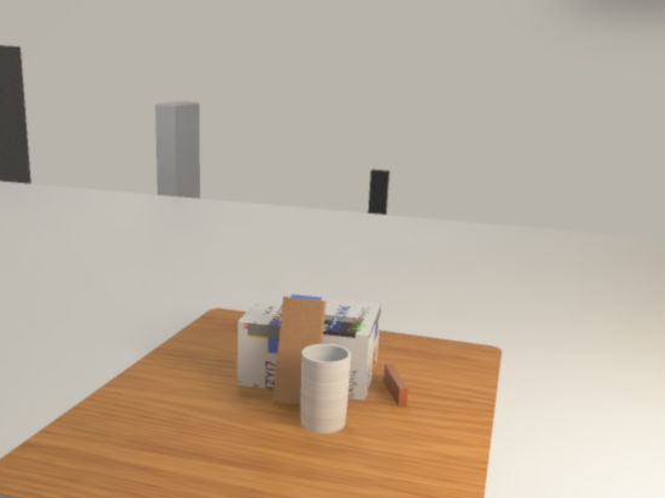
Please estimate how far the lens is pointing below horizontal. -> 14 deg
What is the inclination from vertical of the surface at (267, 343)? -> 0 deg
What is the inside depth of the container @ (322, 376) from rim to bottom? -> 7 cm
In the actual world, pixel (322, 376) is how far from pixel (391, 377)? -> 12 cm
